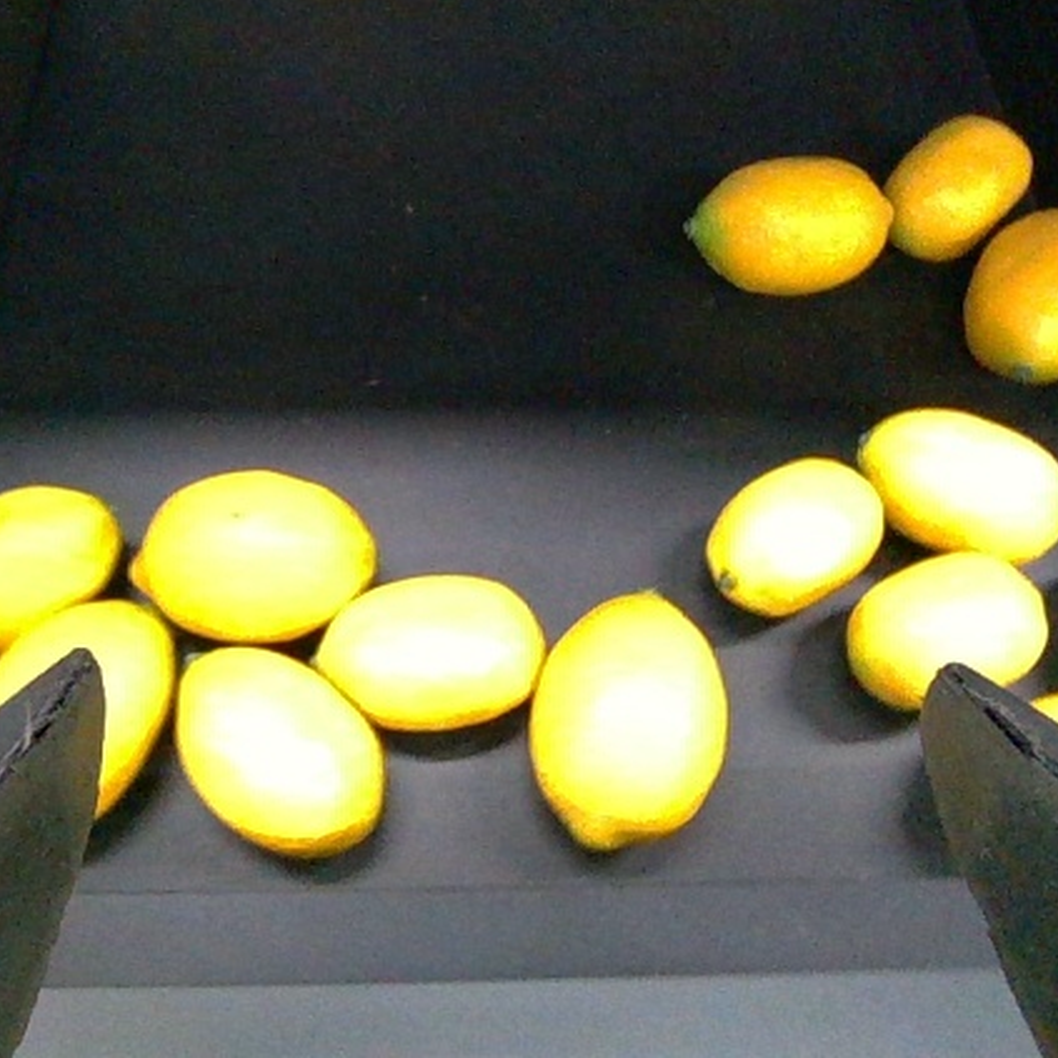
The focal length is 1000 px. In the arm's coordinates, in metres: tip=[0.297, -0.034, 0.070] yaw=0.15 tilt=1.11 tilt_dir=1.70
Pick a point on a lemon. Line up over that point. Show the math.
Lemon: at (629, 716)
Going straight down, the gripper lands at: (416, 974)
Offset right in the image ≈ 0.071 m
Offset up in the image ≈ 0.079 m
Image right, in the arm's axes = (cos(yaw), sin(yaw)) = (cos(0.15), sin(0.15)) = (0.989, 0.149)
Image up, in the arm's axes = (-sin(yaw), cos(yaw)) = (-0.149, 0.989)
Move = offset right × image right + offset up × image up = 0.071 × (0.989, 0.149) + 0.079 × (-0.149, 0.989) = (0.058, 0.089) m
Target = tip + move = (0.297, -0.034) + (0.058, 0.089) = (0.355, 0.055) m
Length of the move = √(0.058² + 0.089²) = 0.106 m
Lined up before moving (within 0.02 m)? 0.106 ≥ 0.02, so no
